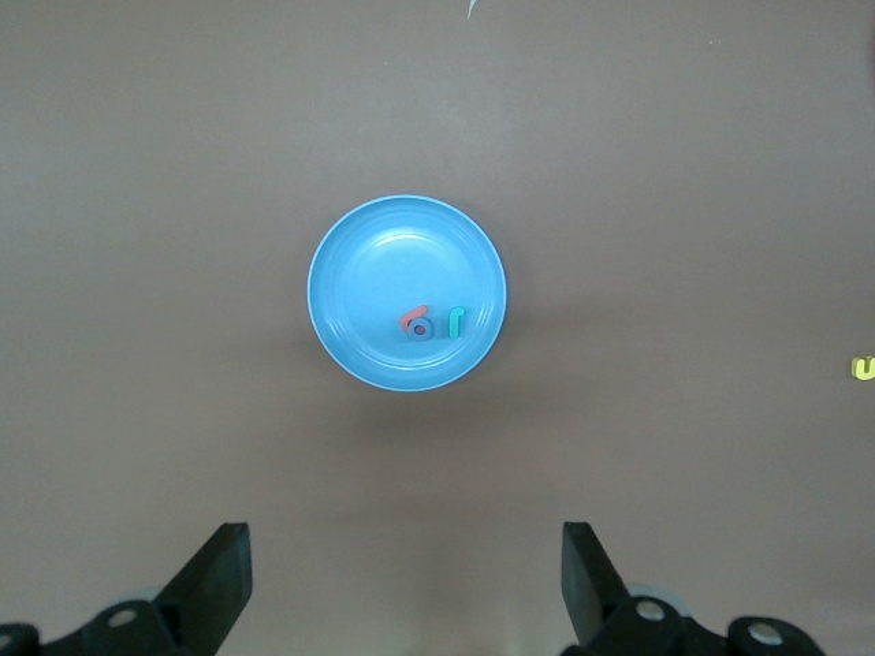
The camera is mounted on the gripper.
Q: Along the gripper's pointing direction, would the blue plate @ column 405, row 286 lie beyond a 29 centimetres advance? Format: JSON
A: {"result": true}
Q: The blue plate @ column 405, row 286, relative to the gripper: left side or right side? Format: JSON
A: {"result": "left"}
